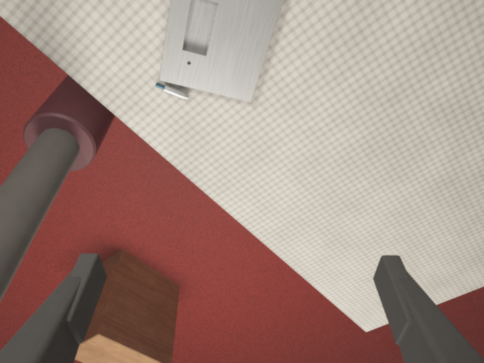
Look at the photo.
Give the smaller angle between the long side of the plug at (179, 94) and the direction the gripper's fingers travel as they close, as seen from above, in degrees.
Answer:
25
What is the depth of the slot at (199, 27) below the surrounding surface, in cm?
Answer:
0.7
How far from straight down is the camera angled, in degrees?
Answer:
39
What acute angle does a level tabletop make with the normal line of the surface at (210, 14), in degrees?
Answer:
90
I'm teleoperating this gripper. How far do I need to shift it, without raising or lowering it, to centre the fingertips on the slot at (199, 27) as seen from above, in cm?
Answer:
3.4
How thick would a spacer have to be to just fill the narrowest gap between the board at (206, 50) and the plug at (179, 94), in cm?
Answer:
0.9
